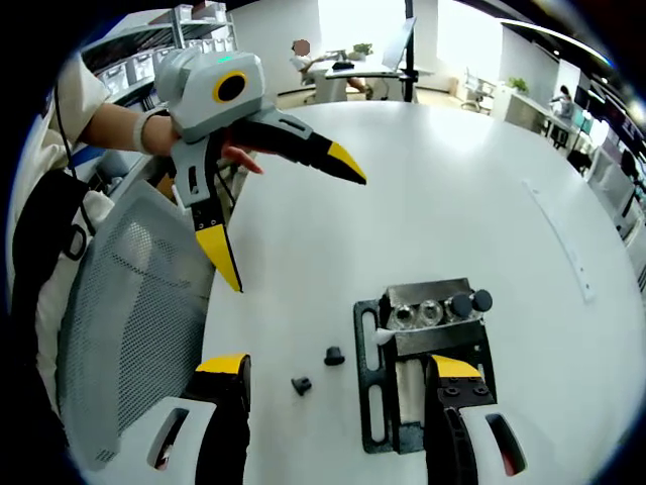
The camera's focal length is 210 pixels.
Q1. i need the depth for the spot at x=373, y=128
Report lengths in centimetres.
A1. 43.7

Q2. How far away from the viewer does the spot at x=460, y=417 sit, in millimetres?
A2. 64

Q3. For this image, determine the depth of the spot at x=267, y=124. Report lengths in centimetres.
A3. 16.2

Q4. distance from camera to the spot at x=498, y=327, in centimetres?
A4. 17.7

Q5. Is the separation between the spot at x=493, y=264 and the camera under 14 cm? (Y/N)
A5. N.

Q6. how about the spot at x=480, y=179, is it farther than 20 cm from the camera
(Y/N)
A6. Y.

